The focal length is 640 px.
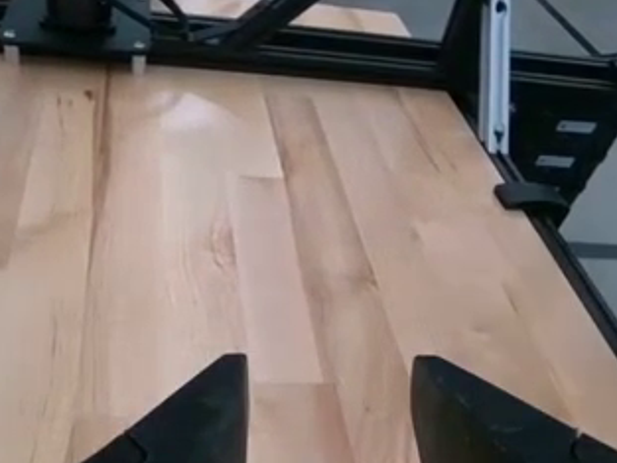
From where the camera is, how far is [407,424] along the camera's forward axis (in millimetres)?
346

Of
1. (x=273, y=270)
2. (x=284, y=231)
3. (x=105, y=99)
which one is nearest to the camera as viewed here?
(x=273, y=270)

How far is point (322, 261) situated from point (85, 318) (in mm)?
160

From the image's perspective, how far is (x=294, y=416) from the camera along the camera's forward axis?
334mm

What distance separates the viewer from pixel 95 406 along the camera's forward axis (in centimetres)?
31.3

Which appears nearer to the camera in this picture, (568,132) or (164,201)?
(164,201)

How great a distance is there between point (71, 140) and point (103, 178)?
1.98 inches

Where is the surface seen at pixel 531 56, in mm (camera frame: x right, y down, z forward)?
(240, -189, 719)

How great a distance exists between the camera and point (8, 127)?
47.3 centimetres

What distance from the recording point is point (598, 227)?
1.909 metres

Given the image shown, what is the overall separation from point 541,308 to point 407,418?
0.493 feet

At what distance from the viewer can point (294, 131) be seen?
0.551 m

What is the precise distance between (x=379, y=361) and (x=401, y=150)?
24.1 cm

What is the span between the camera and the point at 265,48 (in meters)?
0.620

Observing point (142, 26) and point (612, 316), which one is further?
point (142, 26)

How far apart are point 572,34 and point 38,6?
3101 millimetres

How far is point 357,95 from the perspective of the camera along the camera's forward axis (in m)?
0.625

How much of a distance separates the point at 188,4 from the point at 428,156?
31.7 cm

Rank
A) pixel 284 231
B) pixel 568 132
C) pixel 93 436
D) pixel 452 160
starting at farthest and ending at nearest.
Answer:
pixel 568 132, pixel 452 160, pixel 284 231, pixel 93 436

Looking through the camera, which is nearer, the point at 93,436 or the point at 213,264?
the point at 93,436

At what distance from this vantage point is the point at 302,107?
0.586 meters

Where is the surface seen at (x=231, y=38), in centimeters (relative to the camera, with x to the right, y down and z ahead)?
(-7.2, -17.7, 59.8)

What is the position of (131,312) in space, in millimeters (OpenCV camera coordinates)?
(-103, 47, 364)
